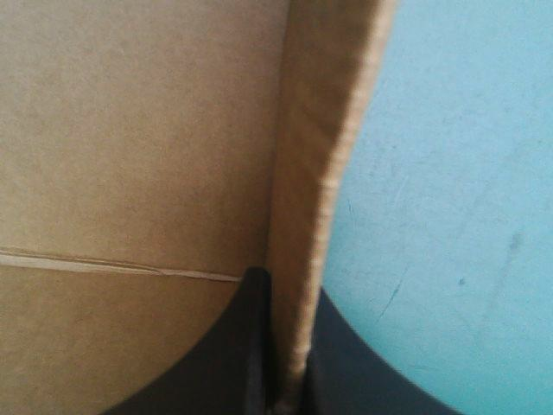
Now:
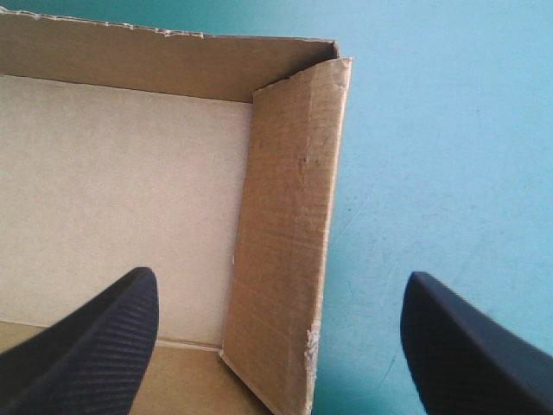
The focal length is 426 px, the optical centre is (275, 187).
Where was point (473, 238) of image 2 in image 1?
[503, 147]
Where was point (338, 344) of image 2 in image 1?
[332, 271]
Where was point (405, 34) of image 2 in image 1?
out of view
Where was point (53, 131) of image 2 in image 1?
out of view
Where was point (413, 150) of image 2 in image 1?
[438, 34]
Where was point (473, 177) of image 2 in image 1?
[509, 72]
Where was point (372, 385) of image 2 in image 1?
[370, 318]
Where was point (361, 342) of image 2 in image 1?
[360, 269]
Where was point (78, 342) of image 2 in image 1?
on the gripper
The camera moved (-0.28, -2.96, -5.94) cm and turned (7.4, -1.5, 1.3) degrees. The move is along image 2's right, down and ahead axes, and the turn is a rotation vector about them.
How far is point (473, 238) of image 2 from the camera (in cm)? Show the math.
In image 1: (503, 147)
Lens distortion: small
With the camera's turn undone = (503, 147) rotated by (-7.4, 1.5, -1.3) degrees = (516, 197)
Disparity in x = 516 - 473 = 43 px
Pixels from centre = 516 - 275 = 241 px
Depth = (focal length · move right - pixels from centre · move ahead) / disparity = (426 · (-0.28) - 241 · (-5.94)) / 43 = (-119.28 - (-1431.54)) / 43 = 1312.26 / 43 = 30.5 cm
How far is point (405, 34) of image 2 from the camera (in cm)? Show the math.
In image 1: out of view, so can't triangulate
Depth ≈ 31.8 cm
